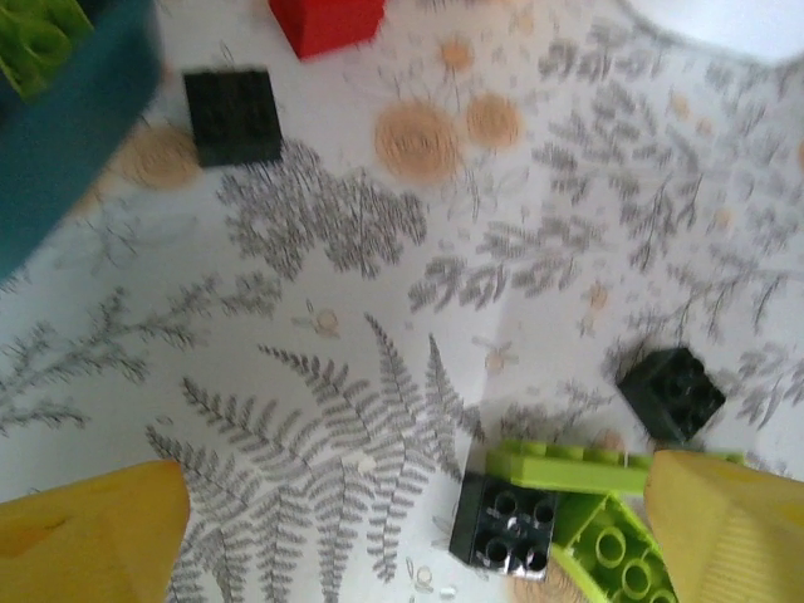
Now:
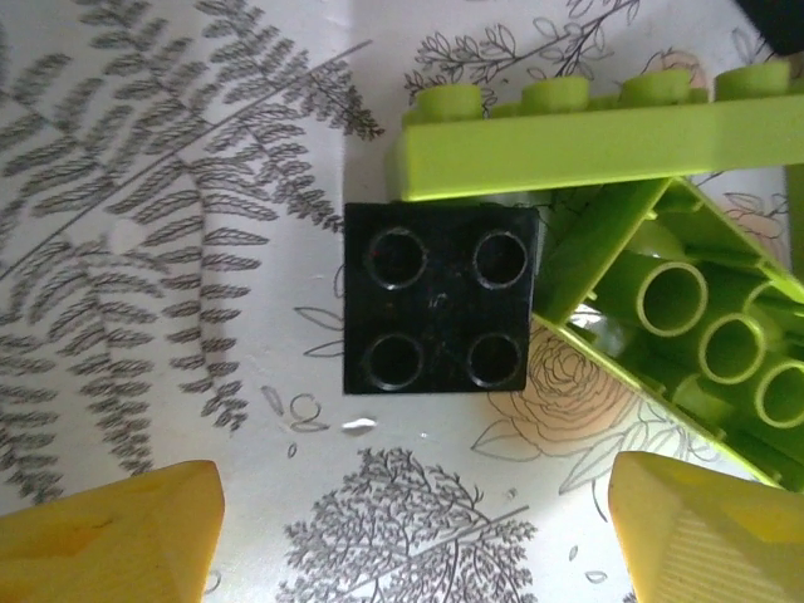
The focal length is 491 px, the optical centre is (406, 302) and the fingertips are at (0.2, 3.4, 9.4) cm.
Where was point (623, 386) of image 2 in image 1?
[583, 596]
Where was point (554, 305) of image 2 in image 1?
[561, 540]
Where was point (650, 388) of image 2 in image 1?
[602, 591]
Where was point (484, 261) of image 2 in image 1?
[536, 514]
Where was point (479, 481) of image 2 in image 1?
out of view
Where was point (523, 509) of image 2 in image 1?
out of view
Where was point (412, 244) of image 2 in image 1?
[512, 500]
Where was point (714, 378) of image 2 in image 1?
[628, 594]
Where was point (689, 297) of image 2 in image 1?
[617, 548]
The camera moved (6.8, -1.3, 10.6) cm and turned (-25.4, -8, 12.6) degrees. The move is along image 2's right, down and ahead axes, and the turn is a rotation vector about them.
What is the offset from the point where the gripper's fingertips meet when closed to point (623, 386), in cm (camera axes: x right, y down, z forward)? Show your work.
Same point in image 1: (583, 596)
Lens distortion: small
Without the rotation = (583, 596) rotated by (25.4, 8, -12.6) degrees = (670, 313)
Disparity in y = 313 - 386 = -73 px
Pixels from centre = 313 - 302 = 11 px
Depth = (focal length · move down - pixels from centre · move ahead) / disparity = (491 · (-1.3) - 11 · 10.6) / (-73) = (-638.3 - 116.6) / (-73) = -754.9 / (-73) = 10.3 cm
Right of the camera = (x - centre x) · depth / focal length = (623 - 406) · 10.3 / 491 = 4.6 cm
Down from the camera = (y - centre y) · depth / focal length = (386 - 302) · 10.3 / 491 = 1.8 cm
From the fingertips = (right, down, depth) - fingertips = (4.6, 1.8, 10.3) - (0.2, 3.4, 9.4) = (4.4, -1.6, 0.9) cm
Between the fingers? no
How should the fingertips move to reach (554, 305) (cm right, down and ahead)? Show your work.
Same point in image 1: (561, 540)
Lens distortion: small
Without the rotation = (561, 540) rotated by (25.4, 8, -12.6) degrees = (647, 269)
Disparity in x = 647 - 554 = 93 px
Pixels from centre = 647 - 406 = 241 px
Depth = (focal length · move right - pixels from centre · move ahead) / disparity = (491 · 6.8 - 241 · 10.6) / 93 = (3338.8 - 2554.6) / 93 = 784.2 / 93 = 8.4 cm
Right of the camera = (x - centre x) · depth / focal length = (554 - 406) · 8.4 / 491 = 2.5 cm
Down from the camera = (y - centre y) · depth / focal length = (305 - 302) · 8.4 / 491 = 0.1 cm
From the fingertips = (right, down, depth) - fingertips = (2.5, 0.1, 8.4) - (0.2, 3.4, 9.4) = (2.3, -3.3, -1.0) cm
Between the fingers? no
